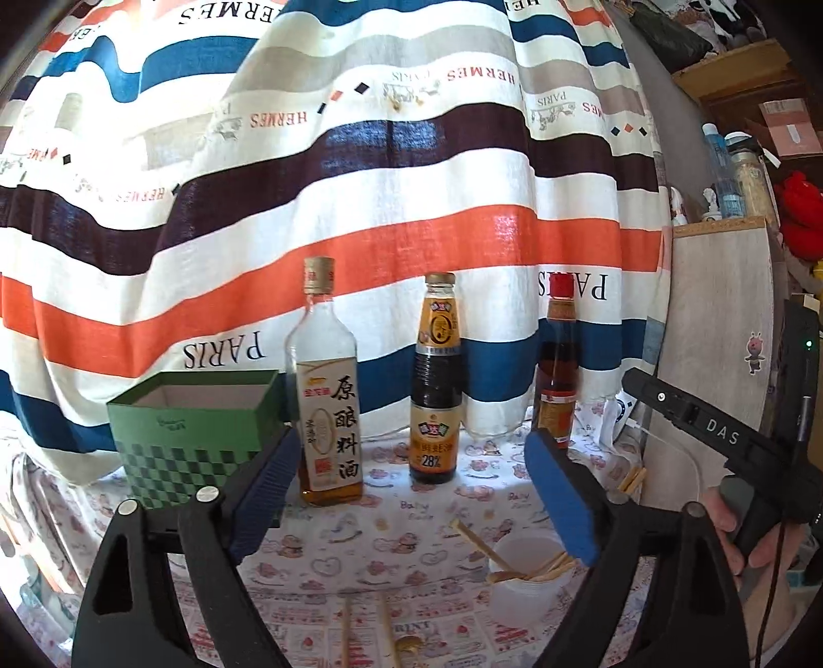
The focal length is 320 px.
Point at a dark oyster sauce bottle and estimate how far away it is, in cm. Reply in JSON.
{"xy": [434, 379], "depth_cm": 33.9}
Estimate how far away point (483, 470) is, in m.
0.379
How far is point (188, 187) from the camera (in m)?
0.228
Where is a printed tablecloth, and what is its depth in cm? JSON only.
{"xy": [359, 534], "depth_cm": 29.9}
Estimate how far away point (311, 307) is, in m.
0.291
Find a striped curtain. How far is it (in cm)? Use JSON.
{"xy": [359, 179], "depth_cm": 30.0}
